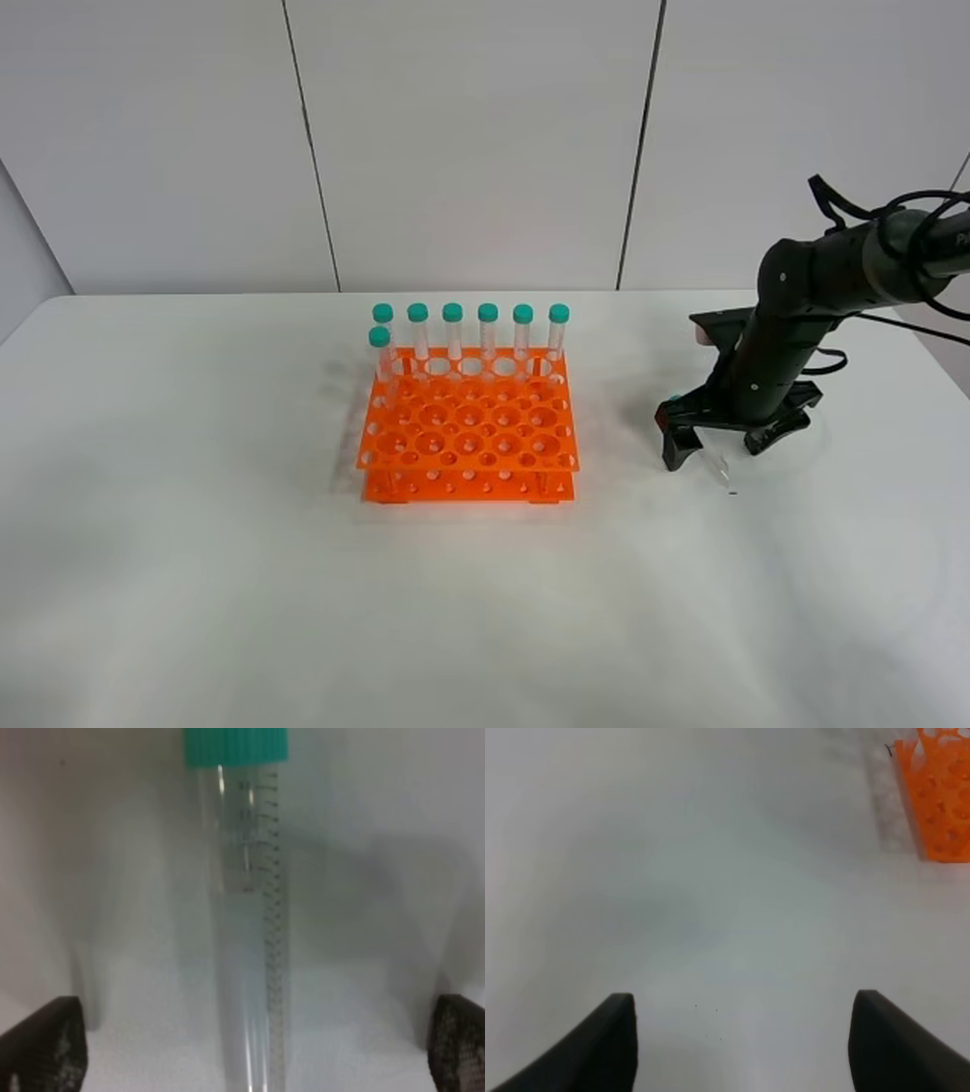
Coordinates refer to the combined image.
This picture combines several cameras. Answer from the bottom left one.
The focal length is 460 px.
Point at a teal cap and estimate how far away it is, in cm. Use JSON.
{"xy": [236, 743], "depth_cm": 10.6}
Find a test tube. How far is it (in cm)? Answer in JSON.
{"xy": [247, 918], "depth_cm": 12.8}
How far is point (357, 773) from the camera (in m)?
0.116
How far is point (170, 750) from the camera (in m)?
0.116
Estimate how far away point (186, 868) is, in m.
0.124
